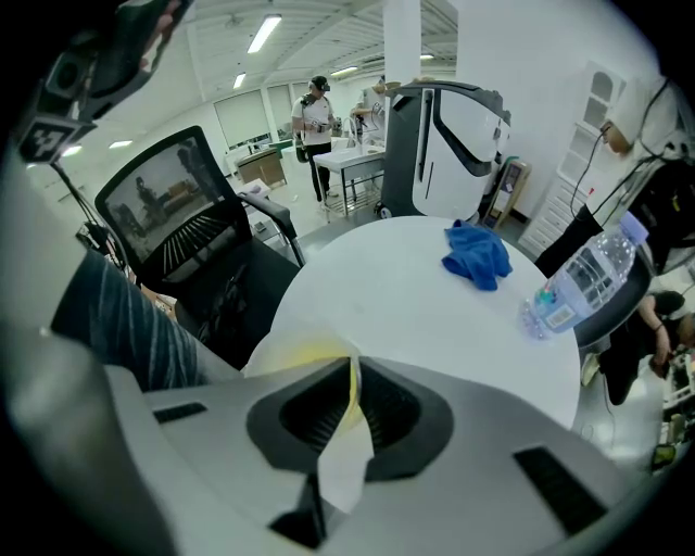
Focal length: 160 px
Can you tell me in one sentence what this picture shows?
A wide-angle view of a bright indoor workspace shows a white round table with a blue cloth and a plastic bottle on it, a black mesh chair to the left, and several people around the room.

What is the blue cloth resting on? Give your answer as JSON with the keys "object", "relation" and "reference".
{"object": "blue cloth", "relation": "on", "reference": "white table"}

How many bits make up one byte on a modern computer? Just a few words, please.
Eight bits

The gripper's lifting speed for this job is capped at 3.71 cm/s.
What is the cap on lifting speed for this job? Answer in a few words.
3.71 cm/s

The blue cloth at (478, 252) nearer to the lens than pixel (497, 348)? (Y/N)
N

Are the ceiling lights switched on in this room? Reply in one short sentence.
Yes, the ceiling lights are on.

